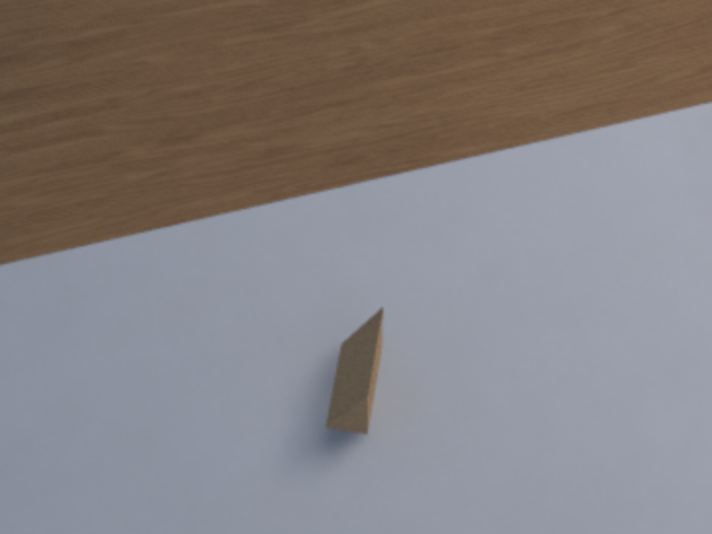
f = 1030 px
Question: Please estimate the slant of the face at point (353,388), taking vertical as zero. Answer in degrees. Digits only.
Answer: 25

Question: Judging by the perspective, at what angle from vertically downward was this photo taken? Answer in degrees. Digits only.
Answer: 32

